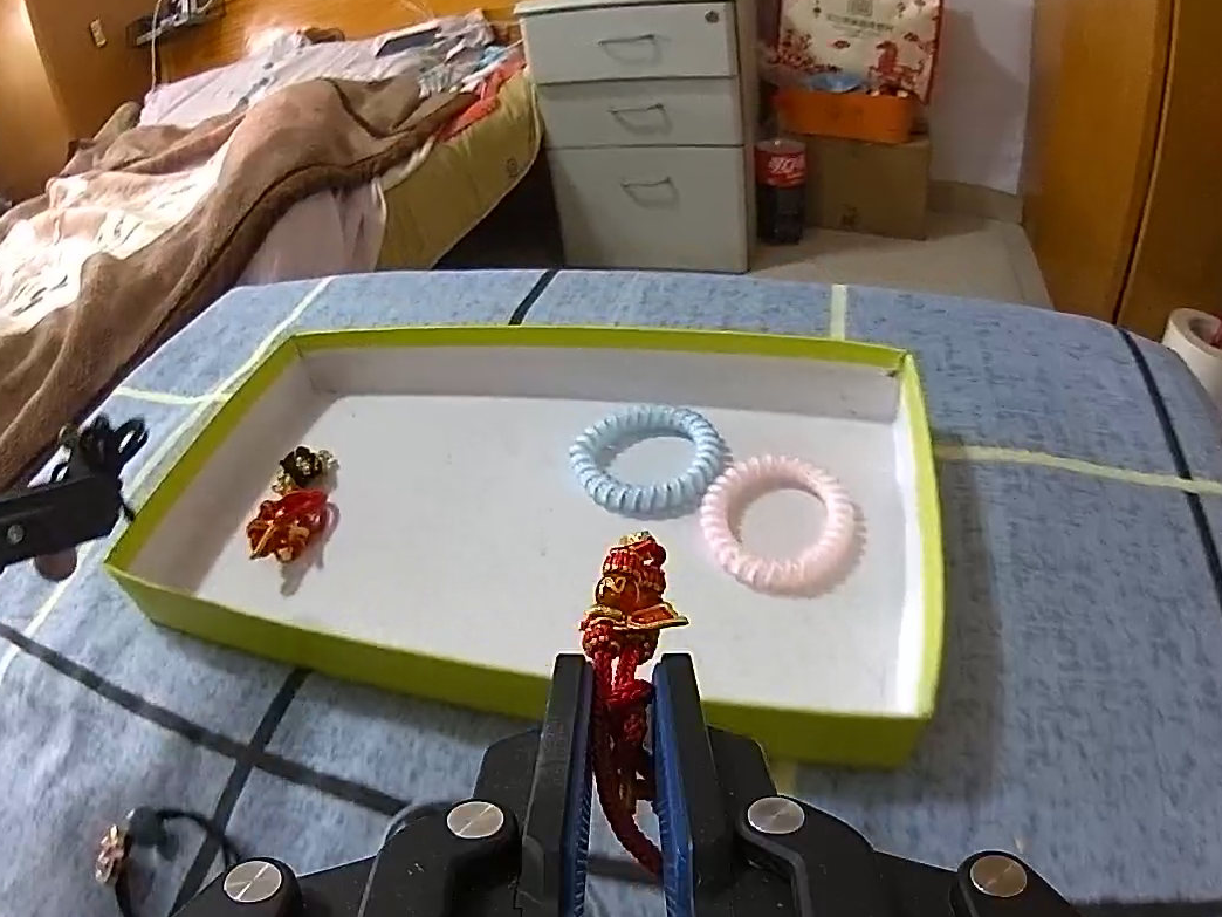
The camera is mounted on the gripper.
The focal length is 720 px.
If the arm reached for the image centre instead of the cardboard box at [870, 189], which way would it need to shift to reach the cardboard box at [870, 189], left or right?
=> Right.
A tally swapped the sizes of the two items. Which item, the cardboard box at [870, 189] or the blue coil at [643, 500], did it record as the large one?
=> The blue coil.
